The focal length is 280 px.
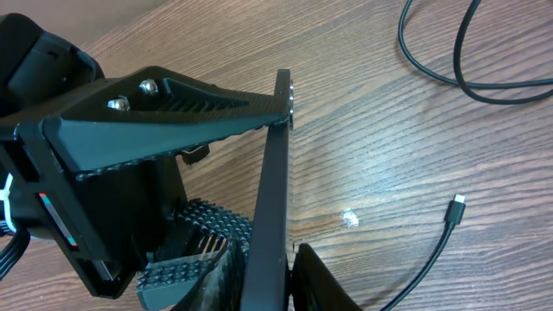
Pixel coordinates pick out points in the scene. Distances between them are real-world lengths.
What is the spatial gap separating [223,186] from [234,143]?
5.3 cm

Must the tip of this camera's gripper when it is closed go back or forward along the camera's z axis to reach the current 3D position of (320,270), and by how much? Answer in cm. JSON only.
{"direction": "back", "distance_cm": 2.3}

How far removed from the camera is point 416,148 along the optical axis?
280mm

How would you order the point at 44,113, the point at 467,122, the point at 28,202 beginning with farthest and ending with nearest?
the point at 467,122
the point at 28,202
the point at 44,113

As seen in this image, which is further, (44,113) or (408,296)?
(408,296)

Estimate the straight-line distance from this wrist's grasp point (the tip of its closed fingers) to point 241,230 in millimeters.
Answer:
71

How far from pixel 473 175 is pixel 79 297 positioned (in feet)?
1.56

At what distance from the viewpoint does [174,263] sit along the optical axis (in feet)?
0.48

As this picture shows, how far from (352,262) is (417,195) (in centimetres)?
9.0

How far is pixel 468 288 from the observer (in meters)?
0.24

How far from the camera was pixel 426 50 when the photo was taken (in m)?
0.30

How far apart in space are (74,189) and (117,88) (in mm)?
41

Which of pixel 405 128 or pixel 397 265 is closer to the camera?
pixel 397 265

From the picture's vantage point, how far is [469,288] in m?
0.24

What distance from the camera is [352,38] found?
0.33 m

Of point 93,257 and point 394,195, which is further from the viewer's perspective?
point 394,195

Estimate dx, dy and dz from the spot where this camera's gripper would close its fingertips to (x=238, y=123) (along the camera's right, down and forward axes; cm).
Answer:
(-1.3, -4.6, 0.7)

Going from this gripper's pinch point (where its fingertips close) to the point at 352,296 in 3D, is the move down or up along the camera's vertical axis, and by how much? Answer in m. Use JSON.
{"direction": "down", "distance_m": 0.100}

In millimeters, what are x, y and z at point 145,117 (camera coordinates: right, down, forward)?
(-44, -13, 97)

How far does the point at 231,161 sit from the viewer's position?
34.0cm

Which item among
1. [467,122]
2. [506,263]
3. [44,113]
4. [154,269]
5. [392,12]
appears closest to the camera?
[44,113]

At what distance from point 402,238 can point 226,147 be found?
217 millimetres

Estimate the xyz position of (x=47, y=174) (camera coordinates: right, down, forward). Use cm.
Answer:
(-8.2, 0.7, 10.0)

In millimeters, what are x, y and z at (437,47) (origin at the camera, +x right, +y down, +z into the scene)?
(175, -114, 298)

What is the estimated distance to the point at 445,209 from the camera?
0.849 ft

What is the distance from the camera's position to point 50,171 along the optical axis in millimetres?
99

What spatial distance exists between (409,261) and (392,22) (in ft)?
0.85
